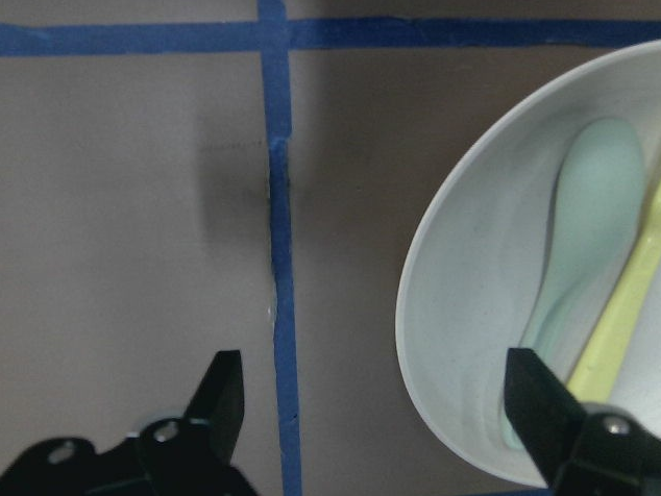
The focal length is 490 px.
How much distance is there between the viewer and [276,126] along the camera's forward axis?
0.603 feet

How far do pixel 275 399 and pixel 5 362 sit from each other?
11.8cm

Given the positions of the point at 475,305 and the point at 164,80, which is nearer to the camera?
the point at 164,80

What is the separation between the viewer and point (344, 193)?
0.195m

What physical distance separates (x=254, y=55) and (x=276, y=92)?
14 millimetres

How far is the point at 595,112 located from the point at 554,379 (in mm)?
121

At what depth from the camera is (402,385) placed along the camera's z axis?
0.768 feet

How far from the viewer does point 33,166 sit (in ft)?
0.598

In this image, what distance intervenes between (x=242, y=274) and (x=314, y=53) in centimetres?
9.2

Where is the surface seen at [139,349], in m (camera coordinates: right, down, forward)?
(-0.084, 0.045, 0.215)

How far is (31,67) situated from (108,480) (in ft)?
0.471

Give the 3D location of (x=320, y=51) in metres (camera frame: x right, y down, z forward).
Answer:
(-0.004, -0.071, 0.175)

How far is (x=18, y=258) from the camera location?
0.641 ft

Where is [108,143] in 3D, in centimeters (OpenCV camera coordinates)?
(-8.2, -3.9, 18.1)

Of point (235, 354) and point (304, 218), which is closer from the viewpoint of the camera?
point (235, 354)

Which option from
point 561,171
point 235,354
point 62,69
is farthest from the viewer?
point 561,171

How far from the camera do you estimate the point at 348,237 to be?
202 millimetres

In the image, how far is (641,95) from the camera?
0.621 ft

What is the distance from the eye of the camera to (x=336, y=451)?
0.247 meters

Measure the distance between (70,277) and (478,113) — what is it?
17.5cm

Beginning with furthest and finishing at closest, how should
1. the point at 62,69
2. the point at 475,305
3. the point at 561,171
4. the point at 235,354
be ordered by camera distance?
the point at 475,305
the point at 561,171
the point at 62,69
the point at 235,354

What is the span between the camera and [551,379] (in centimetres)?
12.3
